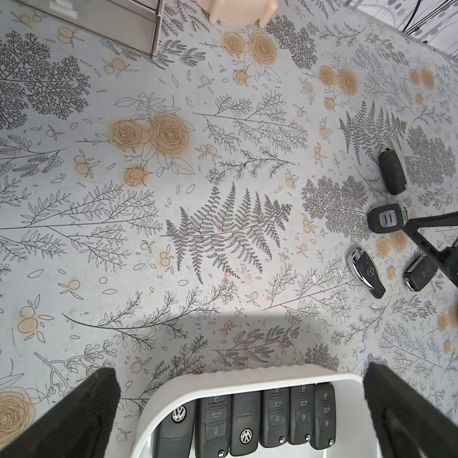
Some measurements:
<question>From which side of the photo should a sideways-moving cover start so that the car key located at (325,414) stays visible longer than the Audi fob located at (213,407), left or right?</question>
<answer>left</answer>
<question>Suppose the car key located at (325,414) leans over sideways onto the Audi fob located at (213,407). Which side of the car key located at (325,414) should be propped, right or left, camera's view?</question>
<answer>left</answer>
